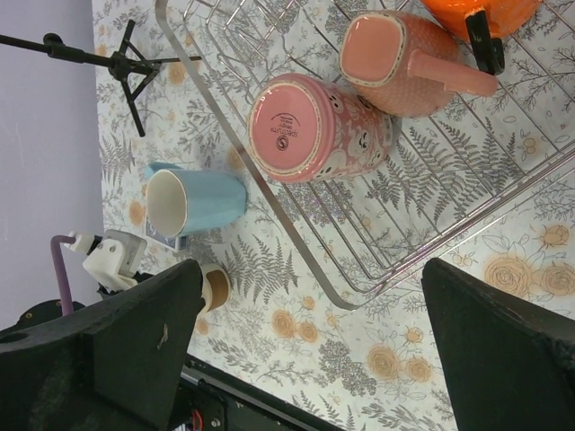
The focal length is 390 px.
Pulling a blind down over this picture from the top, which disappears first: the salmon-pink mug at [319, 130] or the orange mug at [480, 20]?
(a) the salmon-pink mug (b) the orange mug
(b)
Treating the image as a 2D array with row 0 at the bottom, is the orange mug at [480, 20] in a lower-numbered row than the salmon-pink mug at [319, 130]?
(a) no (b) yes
(a)
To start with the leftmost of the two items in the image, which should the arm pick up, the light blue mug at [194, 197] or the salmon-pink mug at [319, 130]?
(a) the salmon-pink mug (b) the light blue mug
(b)
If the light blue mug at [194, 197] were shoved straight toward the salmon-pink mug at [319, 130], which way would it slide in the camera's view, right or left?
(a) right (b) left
(a)
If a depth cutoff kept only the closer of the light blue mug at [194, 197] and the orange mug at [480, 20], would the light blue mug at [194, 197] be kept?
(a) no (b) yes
(a)
